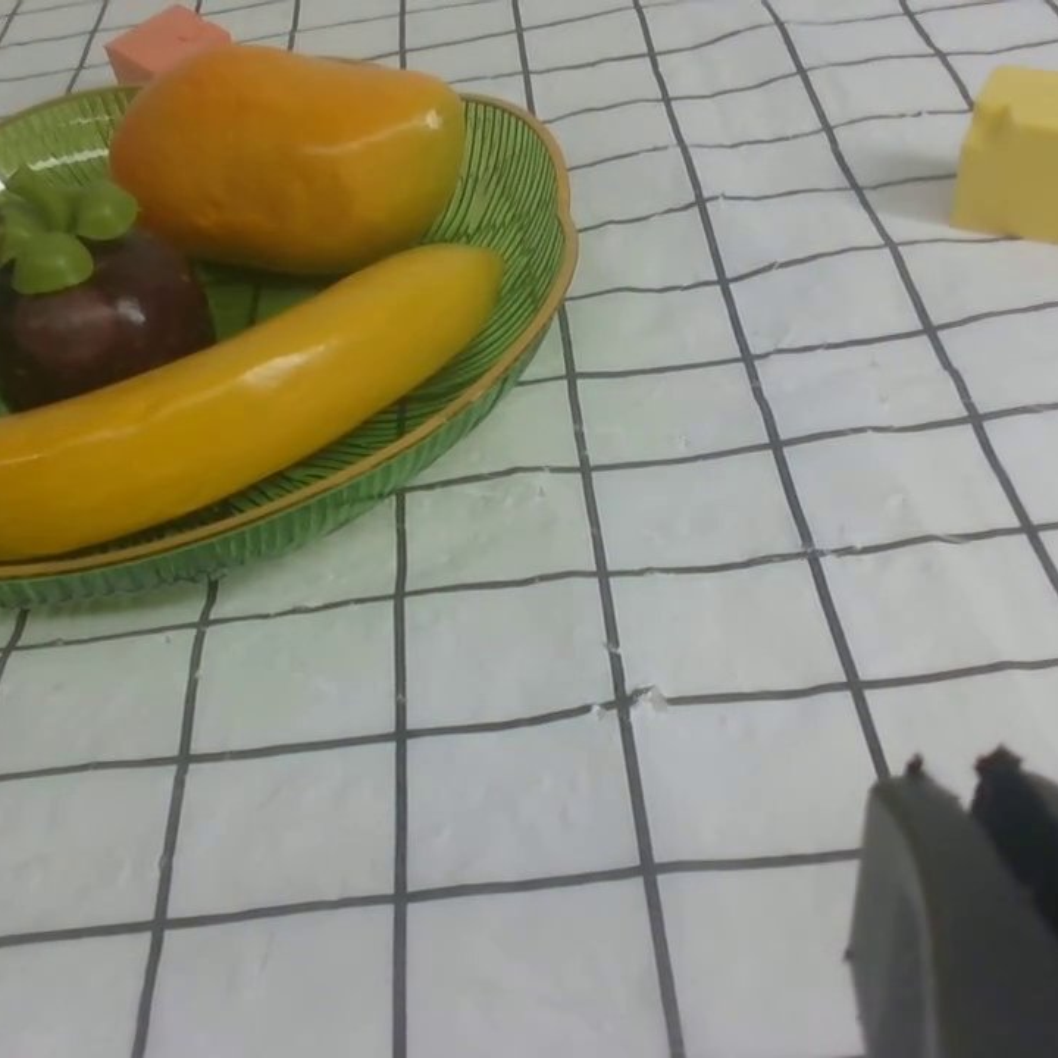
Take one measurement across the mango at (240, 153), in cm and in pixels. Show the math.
Physical span ~ 10.7 cm
Opposite edges: (115, 133), (453, 189)
Apparent span = sqrt((453 - 115)**2 + (189 - 133)**2) = 343 px
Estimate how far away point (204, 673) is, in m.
0.307
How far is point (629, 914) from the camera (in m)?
0.246
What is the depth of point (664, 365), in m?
0.364
